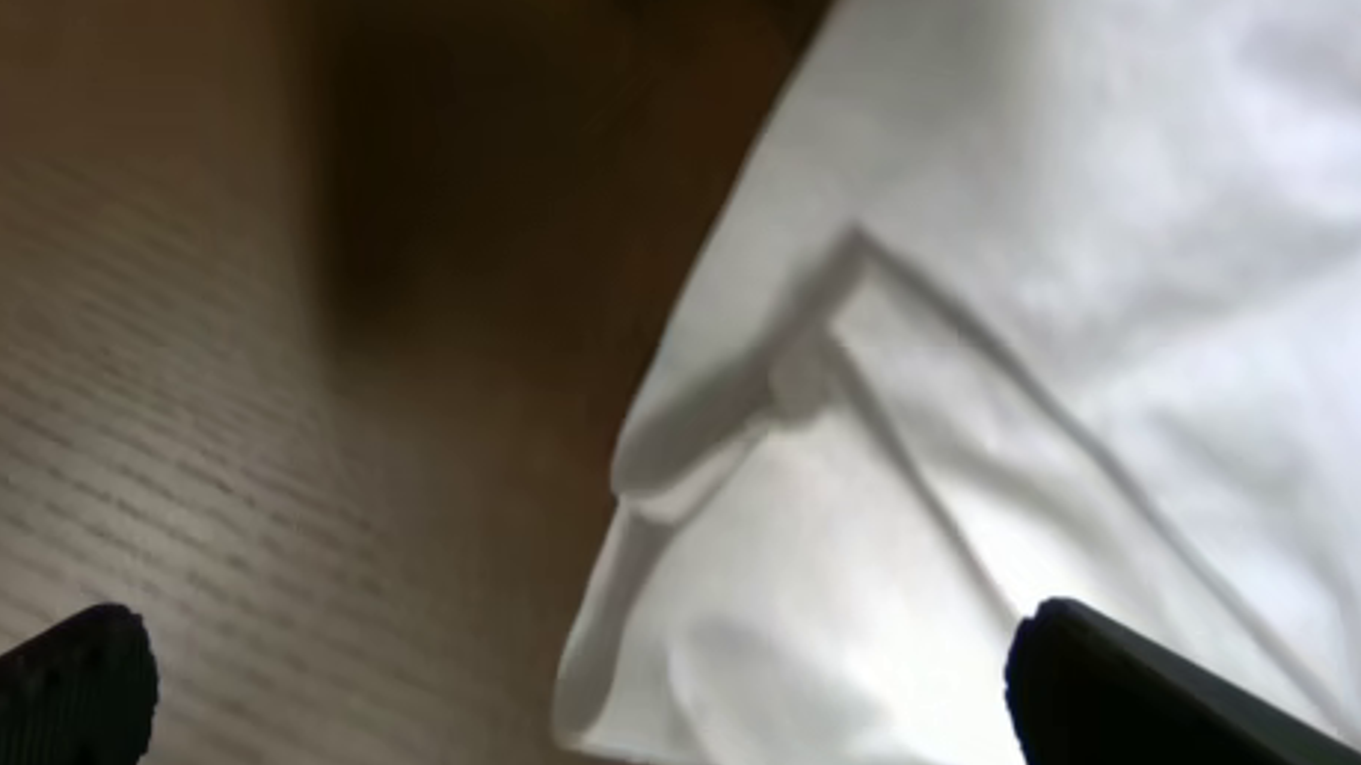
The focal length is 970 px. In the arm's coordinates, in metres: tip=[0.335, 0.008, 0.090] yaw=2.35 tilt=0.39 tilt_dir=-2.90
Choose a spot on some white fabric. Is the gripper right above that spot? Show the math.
White fabric: at (1095, 357)
Spot straight below the gripper: (475, 420)
Offset right in the picture: about 0.140 m
Offset up in the picture: about 0.009 m
Picture right, in the arm's axes = (cos(yaw), sin(yaw)) = (cos(2.35), sin(2.35)) = (-0.703, 0.711)
Picture up, in the arm's axes = (-sin(yaw), cos(yaw)) = (-0.711, -0.703)
Move = offset right * picture right + offset up * picture up = 0.140 * (-0.703, 0.711) + 0.009 * (-0.711, -0.703) = (-0.105, 0.093) m
Target = tip + move = (0.335, 0.008) + (-0.105, 0.093) = (0.230, 0.101) m
Distance to move = sqrt((-0.105)^2 + 0.093^2) = 0.140 m
Lined up (within 0.02 m)? 0.140 >= 0.02, so no
